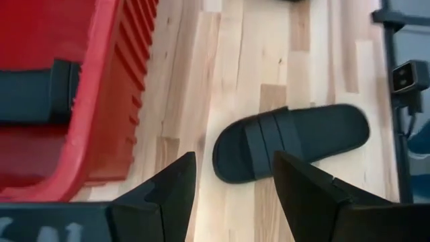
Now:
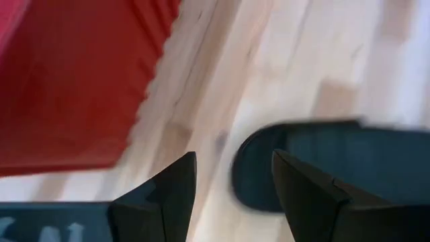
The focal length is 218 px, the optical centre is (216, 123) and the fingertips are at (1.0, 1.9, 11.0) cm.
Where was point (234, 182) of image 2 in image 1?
[216, 166]
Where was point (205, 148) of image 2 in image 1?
[191, 150]
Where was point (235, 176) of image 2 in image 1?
[216, 163]
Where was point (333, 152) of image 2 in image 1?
[274, 131]
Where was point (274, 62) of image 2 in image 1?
[227, 78]
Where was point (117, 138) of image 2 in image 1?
[124, 158]
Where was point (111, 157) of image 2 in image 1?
[121, 173]
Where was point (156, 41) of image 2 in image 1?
[138, 79]
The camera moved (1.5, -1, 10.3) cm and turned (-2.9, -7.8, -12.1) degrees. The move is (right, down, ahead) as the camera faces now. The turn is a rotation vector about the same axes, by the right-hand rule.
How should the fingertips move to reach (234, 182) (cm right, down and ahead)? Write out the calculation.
In image 1: (216, 166)
Lens distortion: small
With the camera's turn undone = (216, 166) rotated by (2.9, 7.8, 12.1) degrees = (238, 157)
Shift in y = 157 - 182 = -25 px
Pixels from centre = 157 - 123 = 34 px
Depth = (focal length × move down - pixels from centre × move ahead) / shift = (218 × (-1) - 34 × 10.3) / (-25) = (-218 - 350.2) / (-25) = -568.2 / (-25) = 22.7 cm
Right of the camera = (x - centre x) × depth / focal length = (234 - 216) × 22.7 / 218 = 1.9 cm
Down from the camera = (y - centre y) × depth / focal length = (182 - 123) × 22.7 / 218 = 6.1 cm
Offset = (right, down, depth) - fingertips = (1.9, 6.1, 22.7) - (1.0, 1.9, 11.0) = (0.9, 4.2, 11.7) cm
Between the fingers? no
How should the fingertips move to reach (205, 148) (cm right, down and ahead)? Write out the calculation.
In image 1: (191, 150)
Lens distortion: small
With the camera's turn undone = (191, 150) rotated by (2.9, 7.8, 12.1) degrees = (217, 136)
Shift in x = 217 - 205 = 12 px
Pixels from centre = 217 - 216 = 1 px
Depth = (focal length × move right - pixels from centre × move ahead) / shift = (218 × 1.5 - 1 × 10.3) / 12 = (327 - 10.3) / 12 = 316.7 / 12 = 26.4 cm
Right of the camera = (x - centre x) × depth / focal length = (205 - 216) × 26.4 / 218 = -1.3 cm
Down from the camera = (y - centre y) × depth / focal length = (148 - 123) × 26.4 / 218 = 3.0 cm
Offset = (right, down, depth) - fingertips = (-1.3, 3.0, 26.4) - (1.0, 1.9, 11.0) = (-2.3, 1.1, 15.4) cm
Between the fingers? no
